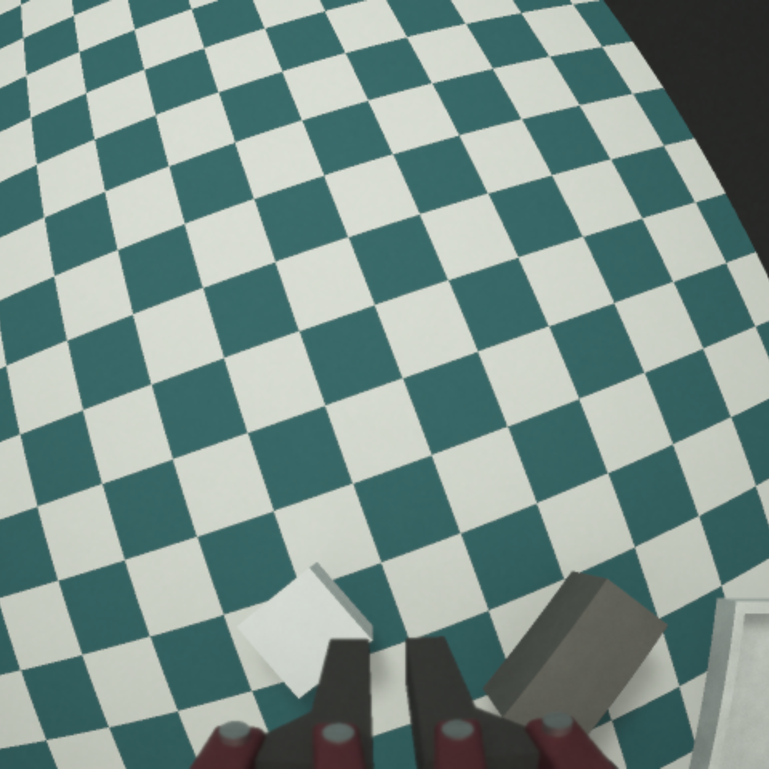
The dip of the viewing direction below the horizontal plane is 78°.
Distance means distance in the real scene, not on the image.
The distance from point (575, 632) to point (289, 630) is 12.5 cm.
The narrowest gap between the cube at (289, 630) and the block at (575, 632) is 6.6 cm.
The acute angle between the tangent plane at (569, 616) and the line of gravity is 1°.
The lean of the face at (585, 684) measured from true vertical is 90°.
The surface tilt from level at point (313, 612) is 0°.
